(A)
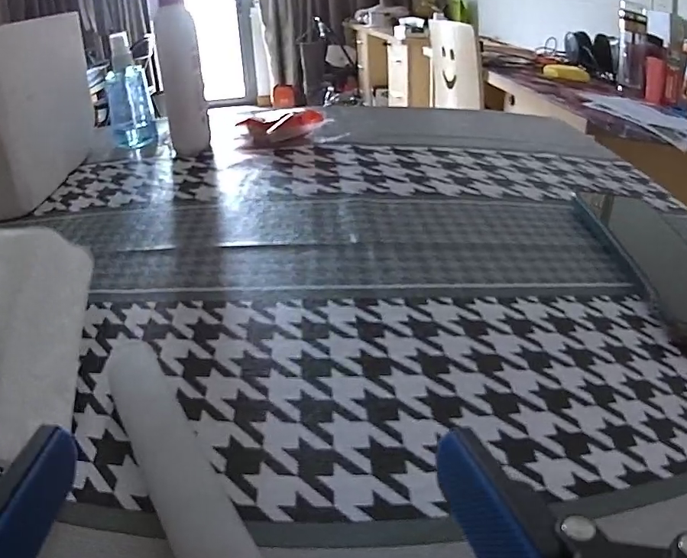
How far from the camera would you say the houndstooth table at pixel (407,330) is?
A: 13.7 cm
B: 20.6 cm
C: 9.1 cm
B
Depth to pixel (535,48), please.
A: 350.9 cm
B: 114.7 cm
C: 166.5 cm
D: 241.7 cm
C
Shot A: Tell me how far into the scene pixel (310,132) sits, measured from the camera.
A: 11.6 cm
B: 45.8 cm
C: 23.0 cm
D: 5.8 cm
B
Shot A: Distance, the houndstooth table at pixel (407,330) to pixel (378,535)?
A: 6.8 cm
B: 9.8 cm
B
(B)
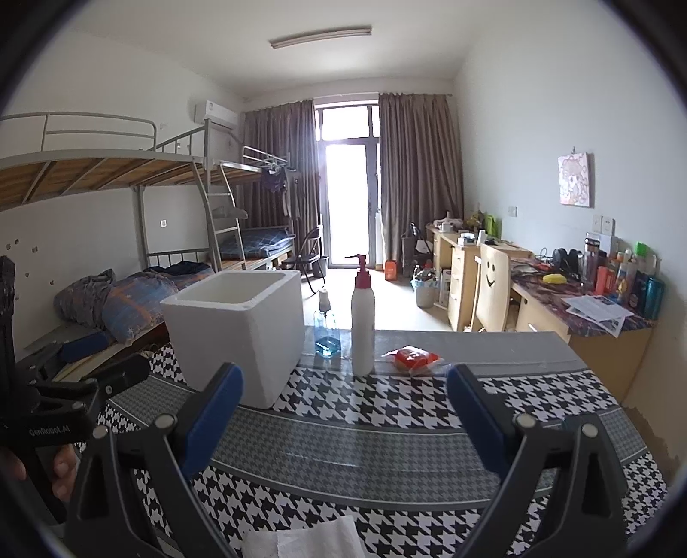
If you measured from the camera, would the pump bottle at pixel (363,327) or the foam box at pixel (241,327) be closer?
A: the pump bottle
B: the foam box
B
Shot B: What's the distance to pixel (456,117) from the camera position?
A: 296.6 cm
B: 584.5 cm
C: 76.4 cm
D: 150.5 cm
A
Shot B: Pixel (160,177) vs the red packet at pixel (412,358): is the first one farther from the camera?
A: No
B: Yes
B
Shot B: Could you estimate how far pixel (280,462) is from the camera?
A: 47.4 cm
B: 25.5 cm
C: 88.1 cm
B
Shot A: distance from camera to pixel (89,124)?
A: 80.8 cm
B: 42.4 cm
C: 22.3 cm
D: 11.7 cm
B
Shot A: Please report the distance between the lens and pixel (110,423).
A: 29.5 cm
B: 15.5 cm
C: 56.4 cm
B
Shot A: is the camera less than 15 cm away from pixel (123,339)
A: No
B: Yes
A
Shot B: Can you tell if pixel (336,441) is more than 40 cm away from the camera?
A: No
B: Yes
A
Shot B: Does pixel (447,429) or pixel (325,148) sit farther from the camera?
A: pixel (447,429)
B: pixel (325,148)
B
